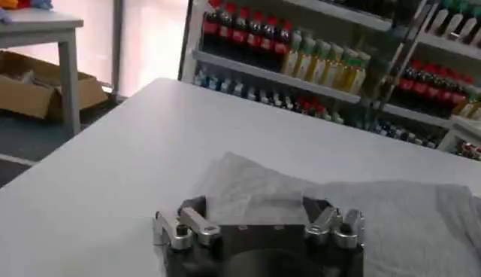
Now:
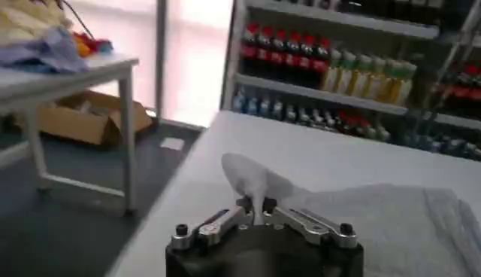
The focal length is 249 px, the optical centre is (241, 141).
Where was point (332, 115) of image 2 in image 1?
[291, 100]
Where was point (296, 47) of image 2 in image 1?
[258, 27]
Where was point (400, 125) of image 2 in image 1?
[353, 113]
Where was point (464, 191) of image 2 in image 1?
[389, 165]
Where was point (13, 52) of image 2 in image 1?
out of view
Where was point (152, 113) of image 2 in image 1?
[109, 89]
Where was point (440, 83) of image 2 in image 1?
[389, 75]
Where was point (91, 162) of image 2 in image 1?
[33, 138]
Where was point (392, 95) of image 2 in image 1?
[348, 83]
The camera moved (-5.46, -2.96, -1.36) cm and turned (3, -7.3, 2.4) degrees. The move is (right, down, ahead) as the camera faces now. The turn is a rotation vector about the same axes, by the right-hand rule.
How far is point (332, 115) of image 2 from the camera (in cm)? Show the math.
Match in image 1: (291, 100)
Lens distortion: small
Corrected for the turn = (291, 100) rotated by (-3, 7.3, -2.4) degrees = (323, 109)
Disparity in x = 323 - 332 = -9 px, too small to triangulate
Estimated depth ≈ 141.3 cm
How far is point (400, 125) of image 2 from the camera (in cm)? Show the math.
Match in image 1: (353, 113)
Lens distortion: small
Corrected for the turn = (353, 113) rotated by (-3, 7.3, -2.4) degrees = (392, 119)
Disparity in x = 392 - 400 = -8 px, too small to triangulate
Estimated depth ≈ 127.9 cm
